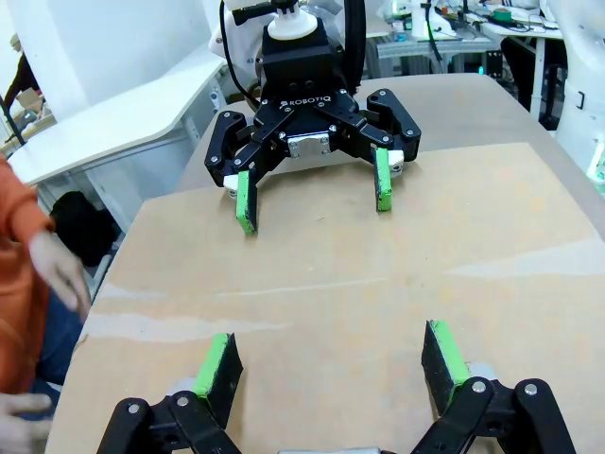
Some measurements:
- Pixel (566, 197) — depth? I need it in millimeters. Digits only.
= 180
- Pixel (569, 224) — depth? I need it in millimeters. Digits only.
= 164
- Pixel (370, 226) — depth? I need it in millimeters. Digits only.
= 205
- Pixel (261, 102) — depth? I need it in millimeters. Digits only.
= 260
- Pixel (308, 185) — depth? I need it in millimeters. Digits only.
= 261
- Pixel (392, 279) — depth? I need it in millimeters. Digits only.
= 171
